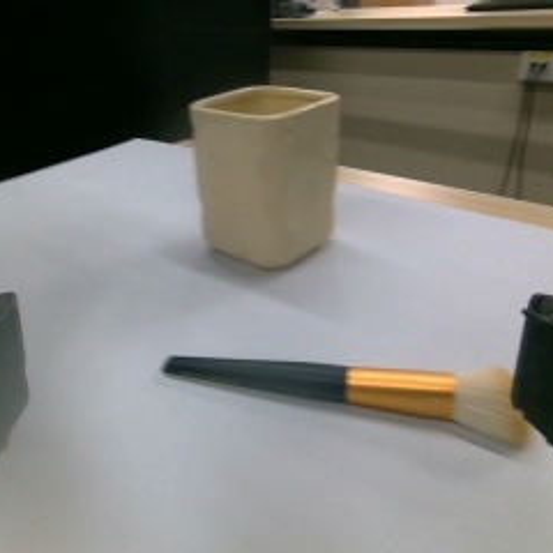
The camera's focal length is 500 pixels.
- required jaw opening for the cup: 0.10 m
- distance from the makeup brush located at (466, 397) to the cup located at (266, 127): 0.18 m
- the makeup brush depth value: 0.21 m
